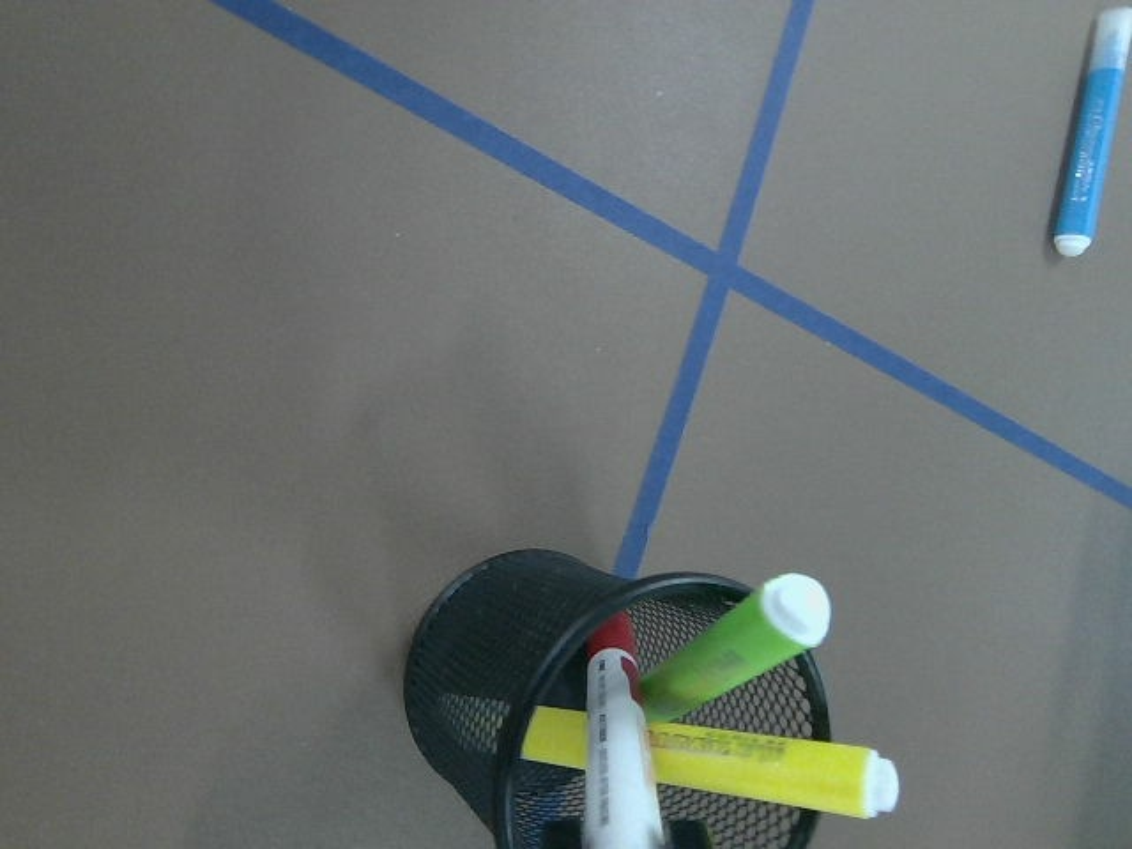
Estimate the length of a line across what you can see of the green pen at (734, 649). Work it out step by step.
Physical size ≈ 1.4 cm
Opposite edges: (719, 620), (750, 679)
Size in the image = √((750 − 719)² + (679 − 620)²) = 67 px
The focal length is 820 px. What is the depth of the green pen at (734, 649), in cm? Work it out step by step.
Distance from the camera = focal length × physical size ÷ size in the image = 820 × 1.4 ÷ 67 = 17.1 cm
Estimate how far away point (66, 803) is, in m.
0.219
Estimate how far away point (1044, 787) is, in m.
0.377
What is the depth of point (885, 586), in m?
0.339
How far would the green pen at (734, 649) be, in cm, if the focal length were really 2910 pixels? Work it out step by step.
Distance from the camera = focal length × physical size ÷ size in the image = 2910 × 1.4 ÷ 67 = 60.8 cm
